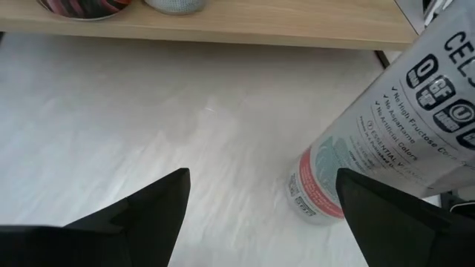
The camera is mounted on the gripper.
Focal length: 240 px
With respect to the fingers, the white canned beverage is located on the right.
